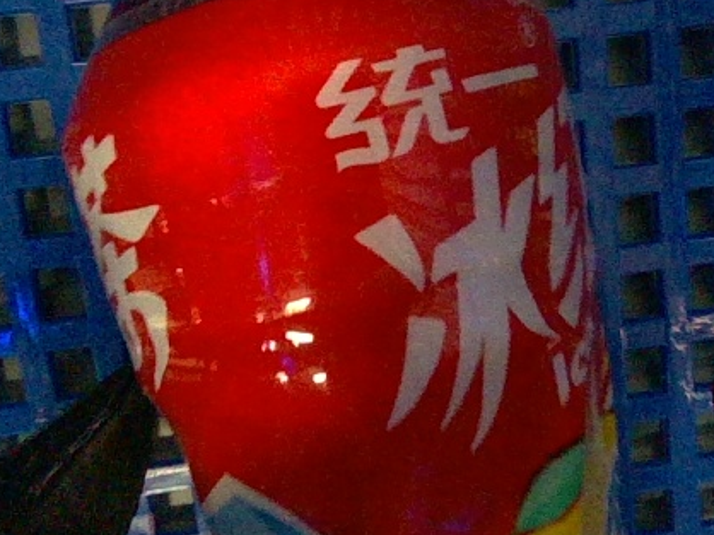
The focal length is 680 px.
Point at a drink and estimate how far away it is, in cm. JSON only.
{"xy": [342, 294], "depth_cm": 6.4}
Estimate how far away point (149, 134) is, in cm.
6.7
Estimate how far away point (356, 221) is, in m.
0.063
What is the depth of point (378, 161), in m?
0.063
